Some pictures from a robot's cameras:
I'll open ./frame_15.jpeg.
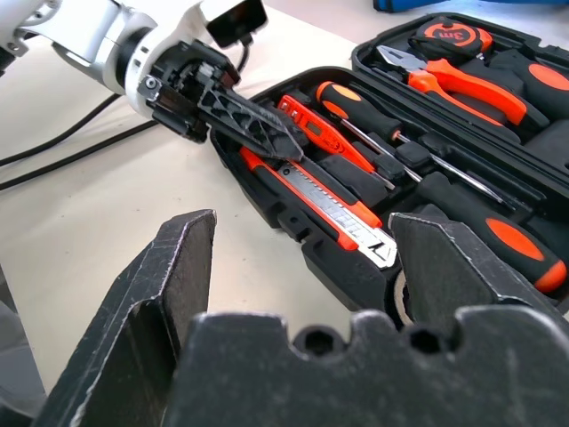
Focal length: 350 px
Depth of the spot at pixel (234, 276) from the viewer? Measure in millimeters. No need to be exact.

203

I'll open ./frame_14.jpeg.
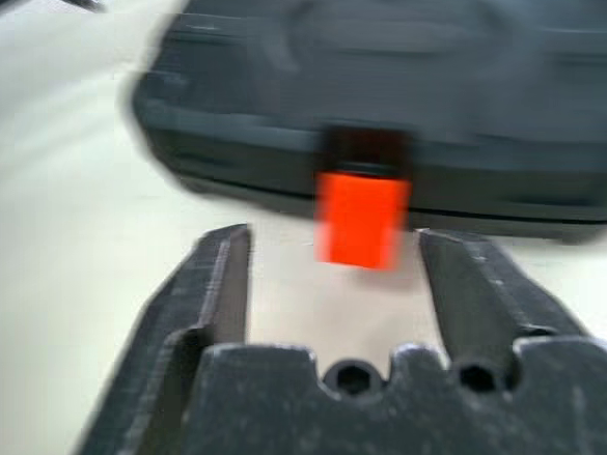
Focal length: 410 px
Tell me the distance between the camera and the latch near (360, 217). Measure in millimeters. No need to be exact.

140

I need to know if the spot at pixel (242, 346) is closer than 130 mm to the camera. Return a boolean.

True

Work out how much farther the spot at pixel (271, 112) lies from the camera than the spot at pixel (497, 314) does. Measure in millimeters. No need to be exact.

88

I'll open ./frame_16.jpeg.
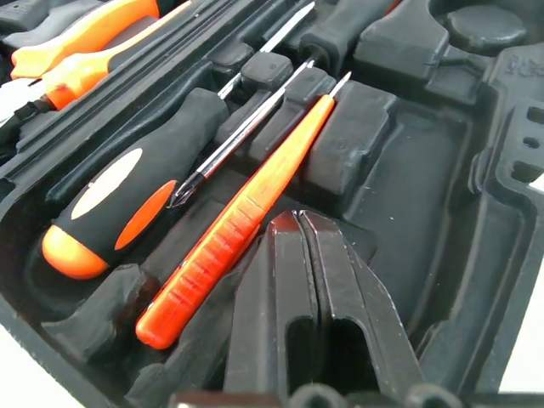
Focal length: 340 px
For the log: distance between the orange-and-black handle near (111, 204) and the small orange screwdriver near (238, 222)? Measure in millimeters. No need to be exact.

41

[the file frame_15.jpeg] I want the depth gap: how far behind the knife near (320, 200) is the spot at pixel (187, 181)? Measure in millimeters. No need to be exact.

42

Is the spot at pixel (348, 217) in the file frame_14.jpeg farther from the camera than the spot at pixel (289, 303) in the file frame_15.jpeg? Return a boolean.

False

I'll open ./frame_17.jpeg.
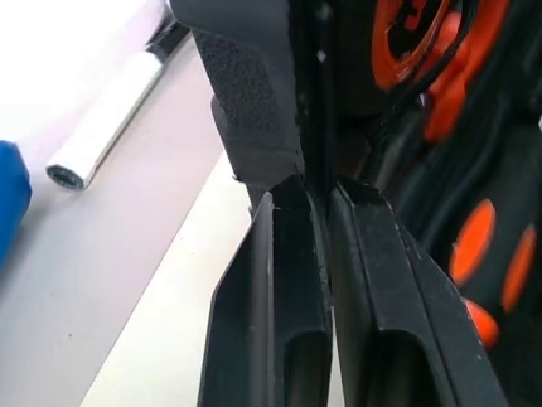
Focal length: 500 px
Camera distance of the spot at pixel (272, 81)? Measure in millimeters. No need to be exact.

78

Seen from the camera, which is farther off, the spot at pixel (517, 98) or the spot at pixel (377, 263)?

spot at pixel (517, 98)

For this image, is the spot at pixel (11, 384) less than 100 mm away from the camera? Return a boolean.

False

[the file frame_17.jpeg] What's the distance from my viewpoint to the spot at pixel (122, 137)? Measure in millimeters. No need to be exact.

266

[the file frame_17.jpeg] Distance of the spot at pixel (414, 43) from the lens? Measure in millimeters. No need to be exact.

105

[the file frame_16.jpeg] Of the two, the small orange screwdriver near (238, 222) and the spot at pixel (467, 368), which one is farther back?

small orange screwdriver near (238, 222)

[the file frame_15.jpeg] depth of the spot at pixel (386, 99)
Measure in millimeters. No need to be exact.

268

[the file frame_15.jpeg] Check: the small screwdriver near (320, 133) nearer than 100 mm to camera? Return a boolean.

False

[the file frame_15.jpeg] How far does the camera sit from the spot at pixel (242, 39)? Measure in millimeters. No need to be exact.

242

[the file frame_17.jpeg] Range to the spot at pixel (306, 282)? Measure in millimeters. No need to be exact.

65

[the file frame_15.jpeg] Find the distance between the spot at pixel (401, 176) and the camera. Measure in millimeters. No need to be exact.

224

